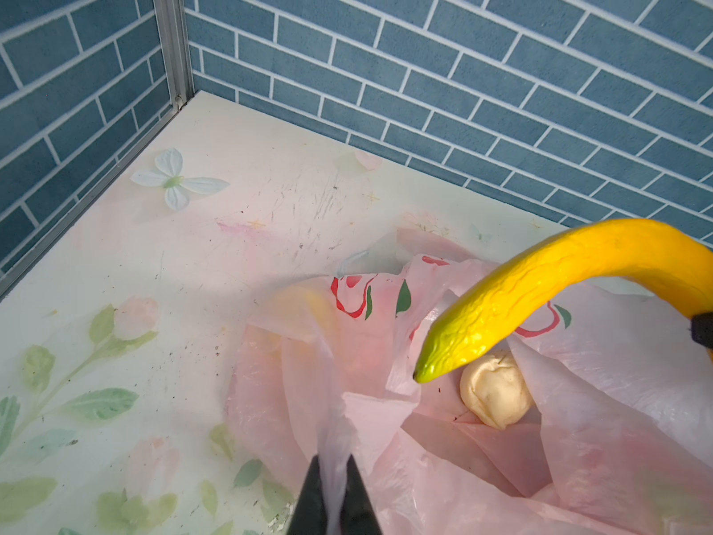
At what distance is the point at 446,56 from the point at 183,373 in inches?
21.41

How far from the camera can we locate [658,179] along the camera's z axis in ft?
1.945

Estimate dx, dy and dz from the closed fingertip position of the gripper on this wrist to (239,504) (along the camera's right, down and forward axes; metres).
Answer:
(-0.087, 0.123, 0.135)

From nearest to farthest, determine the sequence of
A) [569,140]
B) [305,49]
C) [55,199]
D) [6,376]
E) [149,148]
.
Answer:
[6,376], [55,199], [149,148], [305,49], [569,140]

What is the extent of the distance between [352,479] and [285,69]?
1.963 feet

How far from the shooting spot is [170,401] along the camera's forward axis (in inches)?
9.85

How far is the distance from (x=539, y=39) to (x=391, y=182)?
263 mm

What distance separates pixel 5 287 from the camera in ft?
0.989

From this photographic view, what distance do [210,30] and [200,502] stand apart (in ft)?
2.027

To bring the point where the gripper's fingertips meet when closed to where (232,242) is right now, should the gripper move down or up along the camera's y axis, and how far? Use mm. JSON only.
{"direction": "up", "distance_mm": 87}

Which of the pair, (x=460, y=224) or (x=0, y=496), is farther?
(x=460, y=224)

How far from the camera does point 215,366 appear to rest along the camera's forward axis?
280 mm

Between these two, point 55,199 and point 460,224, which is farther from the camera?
point 460,224

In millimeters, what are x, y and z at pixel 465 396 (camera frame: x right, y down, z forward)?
(111, 125, 309)

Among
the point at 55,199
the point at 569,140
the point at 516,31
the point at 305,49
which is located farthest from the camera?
the point at 569,140

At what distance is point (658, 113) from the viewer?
521 mm

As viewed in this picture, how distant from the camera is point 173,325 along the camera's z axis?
0.951 feet

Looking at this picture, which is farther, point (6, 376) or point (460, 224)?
point (460, 224)

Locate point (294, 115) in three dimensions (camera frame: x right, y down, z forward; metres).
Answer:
(-0.122, -0.267, 0.585)

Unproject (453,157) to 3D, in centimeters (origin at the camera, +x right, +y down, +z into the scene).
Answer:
(18.1, -19.2, 60.7)

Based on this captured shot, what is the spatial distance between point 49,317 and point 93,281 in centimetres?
4.8

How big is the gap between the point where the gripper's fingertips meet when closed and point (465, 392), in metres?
0.259

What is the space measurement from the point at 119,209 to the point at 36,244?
0.366 ft

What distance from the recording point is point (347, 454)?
0.081 meters

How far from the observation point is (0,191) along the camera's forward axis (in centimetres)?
28.6

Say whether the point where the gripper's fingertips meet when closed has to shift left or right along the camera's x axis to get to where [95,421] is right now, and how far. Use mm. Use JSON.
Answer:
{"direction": "left", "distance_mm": 211}

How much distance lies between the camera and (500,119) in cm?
55.2
